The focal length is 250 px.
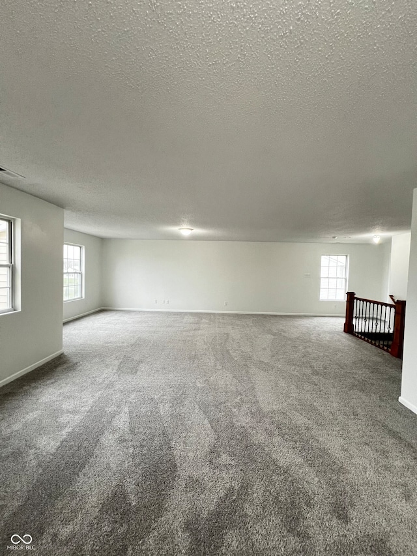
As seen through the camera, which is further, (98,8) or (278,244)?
(278,244)

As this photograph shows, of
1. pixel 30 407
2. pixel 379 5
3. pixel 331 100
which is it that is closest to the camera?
pixel 379 5

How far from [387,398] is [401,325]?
7.17 feet

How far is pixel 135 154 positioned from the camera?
1.99 metres

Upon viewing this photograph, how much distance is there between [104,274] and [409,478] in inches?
336

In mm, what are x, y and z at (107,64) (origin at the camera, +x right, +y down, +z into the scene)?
(-441, -932, 1075)

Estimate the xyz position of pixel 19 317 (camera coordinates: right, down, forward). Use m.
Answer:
(-2.49, 0.52, 3.24)

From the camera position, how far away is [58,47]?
998 millimetres

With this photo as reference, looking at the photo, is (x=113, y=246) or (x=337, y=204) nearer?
(x=337, y=204)

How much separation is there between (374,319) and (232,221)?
661 centimetres

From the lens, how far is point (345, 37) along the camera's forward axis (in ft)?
3.02

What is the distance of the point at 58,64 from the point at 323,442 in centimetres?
304

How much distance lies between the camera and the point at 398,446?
2.07 meters

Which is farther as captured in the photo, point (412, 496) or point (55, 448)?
point (55, 448)

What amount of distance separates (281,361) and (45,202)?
14.4 feet

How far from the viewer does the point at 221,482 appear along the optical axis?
1.68 metres

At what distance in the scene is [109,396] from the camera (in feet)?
9.19

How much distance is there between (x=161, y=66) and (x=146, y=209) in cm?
303

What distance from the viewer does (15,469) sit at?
5.78 feet

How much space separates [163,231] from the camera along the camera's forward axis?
634cm

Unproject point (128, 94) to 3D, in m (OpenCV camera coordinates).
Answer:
(-0.41, -0.94, 1.26)

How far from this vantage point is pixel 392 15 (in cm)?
83

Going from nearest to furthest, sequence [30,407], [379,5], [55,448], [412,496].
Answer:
[379,5] → [412,496] → [55,448] → [30,407]
